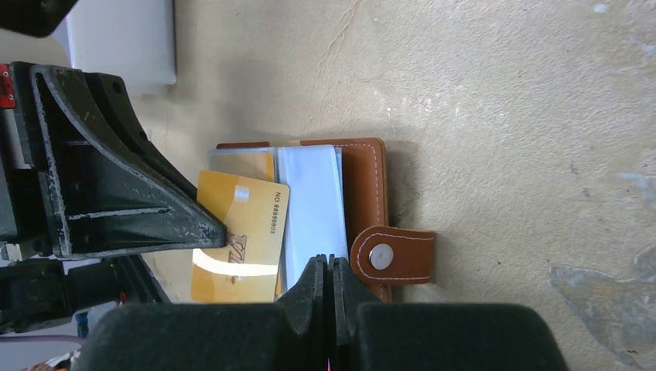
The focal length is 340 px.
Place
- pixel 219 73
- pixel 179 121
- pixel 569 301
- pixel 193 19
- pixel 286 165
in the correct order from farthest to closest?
pixel 179 121 > pixel 193 19 > pixel 219 73 > pixel 286 165 > pixel 569 301

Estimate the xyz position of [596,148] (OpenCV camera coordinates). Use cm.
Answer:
(7.9, -1.3, 10.0)

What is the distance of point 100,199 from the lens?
0.186 meters

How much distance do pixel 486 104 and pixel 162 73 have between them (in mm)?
286

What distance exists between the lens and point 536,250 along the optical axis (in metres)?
0.114

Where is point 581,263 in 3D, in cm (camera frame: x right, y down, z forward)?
(7.9, 2.3, 10.5)

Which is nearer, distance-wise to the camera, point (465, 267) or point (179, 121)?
point (465, 267)

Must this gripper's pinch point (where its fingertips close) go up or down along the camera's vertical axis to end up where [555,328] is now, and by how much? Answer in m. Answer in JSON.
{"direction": "down", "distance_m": 0.021}

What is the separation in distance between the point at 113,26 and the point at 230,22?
0.375 feet

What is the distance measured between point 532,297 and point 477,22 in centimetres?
10.0

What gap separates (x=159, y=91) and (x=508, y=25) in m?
0.314

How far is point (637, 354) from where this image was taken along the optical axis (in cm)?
9.8

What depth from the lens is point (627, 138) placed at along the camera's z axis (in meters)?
0.095

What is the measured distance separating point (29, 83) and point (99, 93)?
0.108ft

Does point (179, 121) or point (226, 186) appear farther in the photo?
point (179, 121)

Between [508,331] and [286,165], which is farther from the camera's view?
[286,165]

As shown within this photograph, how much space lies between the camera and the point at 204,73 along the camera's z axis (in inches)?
10.71

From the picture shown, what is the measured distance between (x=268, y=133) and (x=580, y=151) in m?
0.167

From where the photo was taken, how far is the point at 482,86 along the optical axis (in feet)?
0.398

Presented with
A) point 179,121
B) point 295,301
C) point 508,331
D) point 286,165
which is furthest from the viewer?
point 179,121

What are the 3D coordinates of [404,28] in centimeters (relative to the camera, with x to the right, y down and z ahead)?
(3.0, -6.8, 14.1)

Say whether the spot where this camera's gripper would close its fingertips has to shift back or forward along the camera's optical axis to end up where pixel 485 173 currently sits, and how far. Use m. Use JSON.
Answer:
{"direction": "back", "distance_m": 0.024}

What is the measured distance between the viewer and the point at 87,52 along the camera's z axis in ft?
0.853

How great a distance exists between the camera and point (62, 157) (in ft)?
0.560

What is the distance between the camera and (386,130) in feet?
0.501

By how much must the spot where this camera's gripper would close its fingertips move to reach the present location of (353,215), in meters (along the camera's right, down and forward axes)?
(0.011, -0.015, 0.006)

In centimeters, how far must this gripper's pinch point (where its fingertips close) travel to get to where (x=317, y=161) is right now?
4.3
